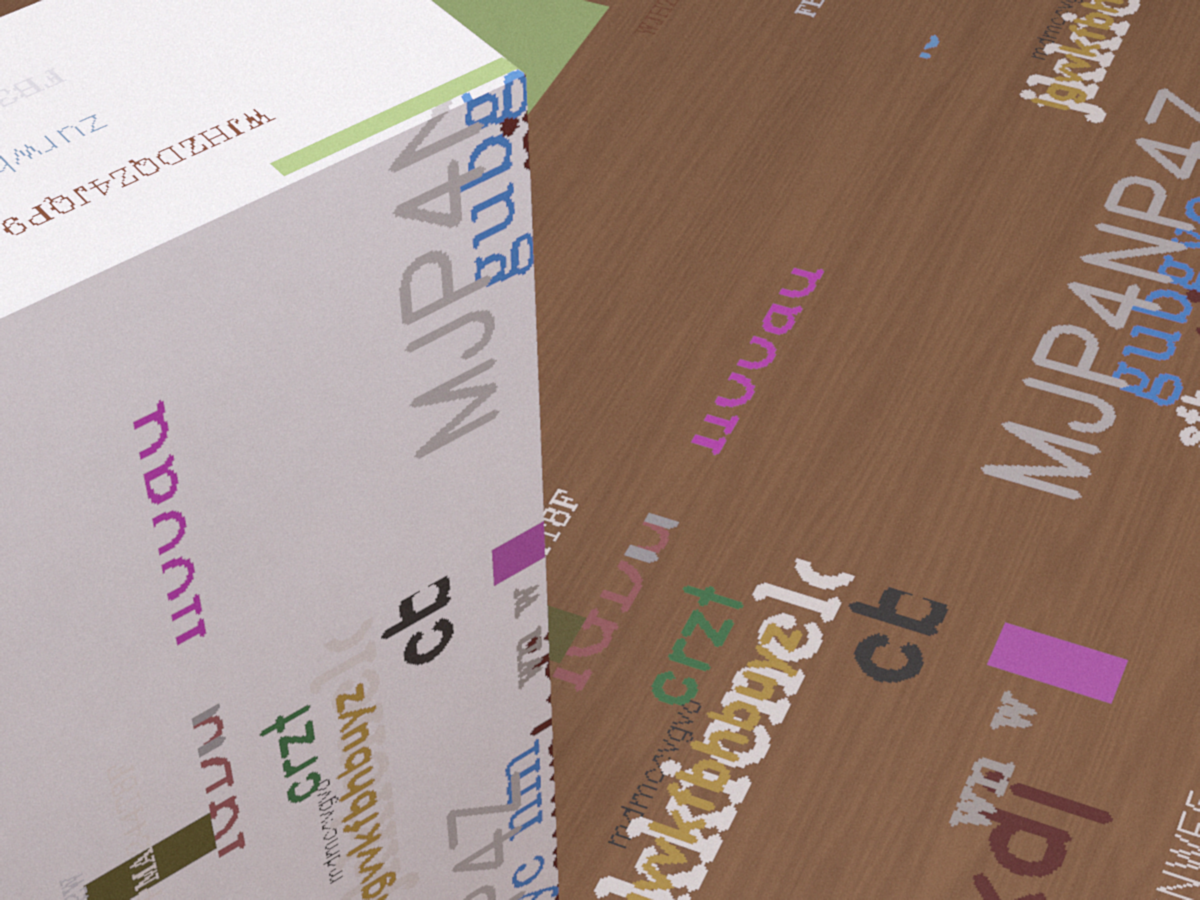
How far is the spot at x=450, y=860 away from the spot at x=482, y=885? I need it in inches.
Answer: 0.6 in
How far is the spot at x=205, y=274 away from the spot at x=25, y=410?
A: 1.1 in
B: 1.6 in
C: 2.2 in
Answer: A
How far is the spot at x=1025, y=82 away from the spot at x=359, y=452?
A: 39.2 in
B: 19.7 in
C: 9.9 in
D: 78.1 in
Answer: B
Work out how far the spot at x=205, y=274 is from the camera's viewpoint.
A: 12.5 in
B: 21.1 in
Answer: A
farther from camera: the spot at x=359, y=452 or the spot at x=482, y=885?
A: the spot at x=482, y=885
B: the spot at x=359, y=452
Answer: A
